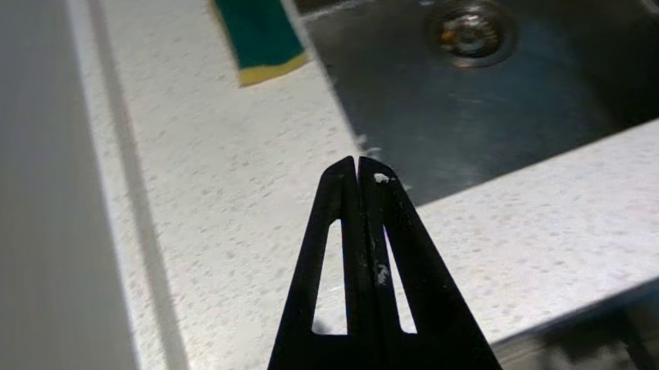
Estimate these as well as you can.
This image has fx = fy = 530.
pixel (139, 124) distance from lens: 16 inches
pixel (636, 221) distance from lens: 14 inches
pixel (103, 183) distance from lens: 14 inches
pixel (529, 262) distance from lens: 14 inches
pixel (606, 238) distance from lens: 14 inches
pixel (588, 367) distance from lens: 43 inches
